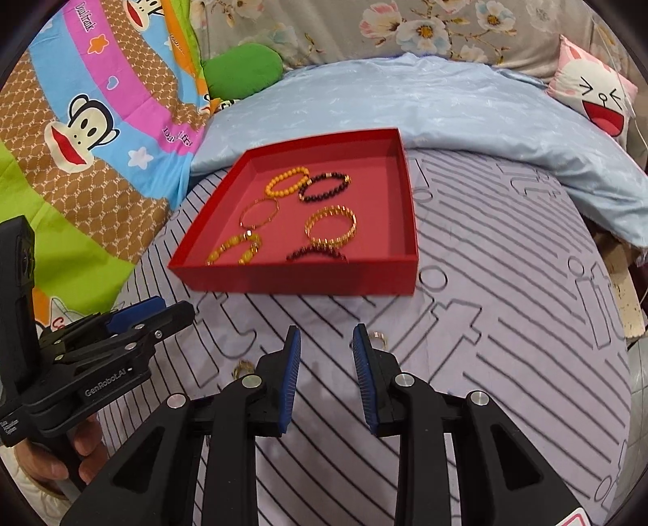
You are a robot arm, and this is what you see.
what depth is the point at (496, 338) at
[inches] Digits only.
6.2
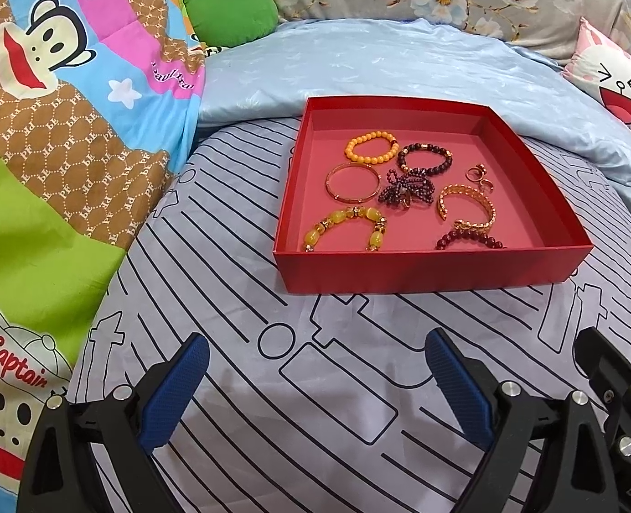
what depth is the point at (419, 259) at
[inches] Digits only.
6.1
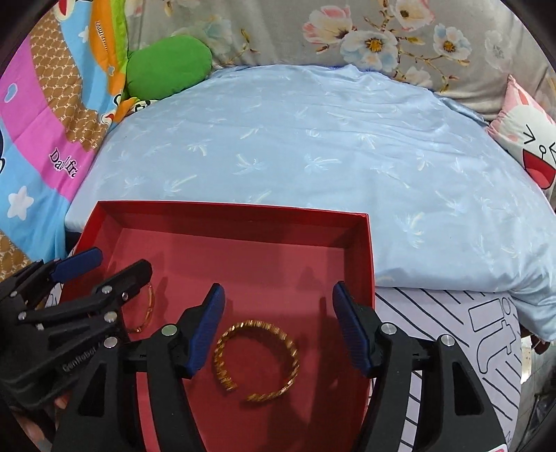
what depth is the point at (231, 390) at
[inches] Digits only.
4.7
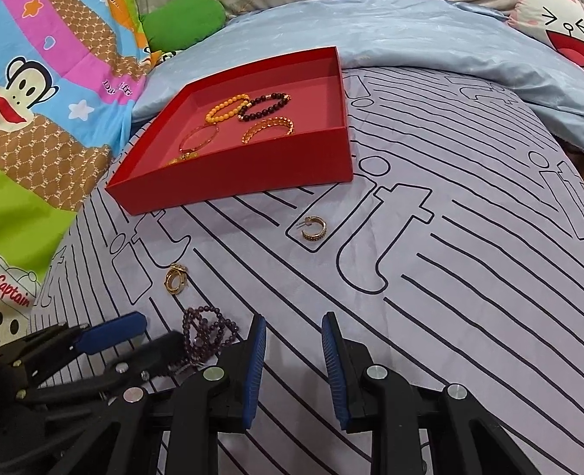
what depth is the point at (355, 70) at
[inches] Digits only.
13.0
